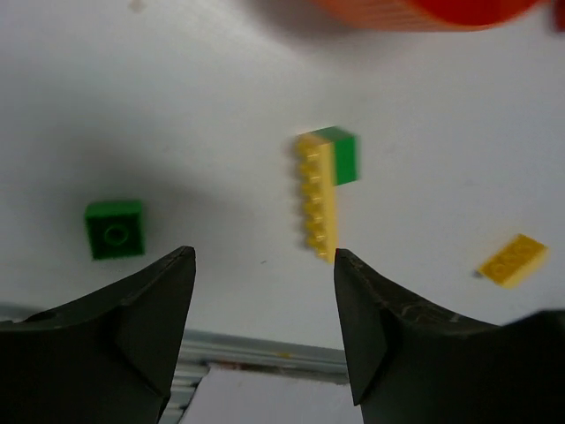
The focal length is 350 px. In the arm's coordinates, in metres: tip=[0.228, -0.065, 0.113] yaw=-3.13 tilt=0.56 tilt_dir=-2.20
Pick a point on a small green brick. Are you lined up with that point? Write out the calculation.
Small green brick: pixel (115, 229)
Where the gripper would land: (215, 176)
Error right in the image ≈ -0.067 m
Error up in the image ≈ -0.019 m
Image right, in the arm's axes = (cos(yaw), sin(yaw)) = (cos(-3.13), sin(-3.13)) = (-1.000, -0.012)
Image up, in the arm's axes = (-sin(yaw), cos(yaw)) = (0.012, -1.000)
Move = error right × image right + error up × image up = -0.067 × (-1.000, -0.012) + (-0.019) × (0.012, -1.000) = (0.067, 0.020) m
Target = tip + move = (0.228, -0.065) + (0.067, 0.020) = (0.295, -0.045) m
Length of the move = √(0.067² + 0.020²) = 0.070 m
Lined up (within 0.02 m)? 0.070 ≥ 0.02, so no
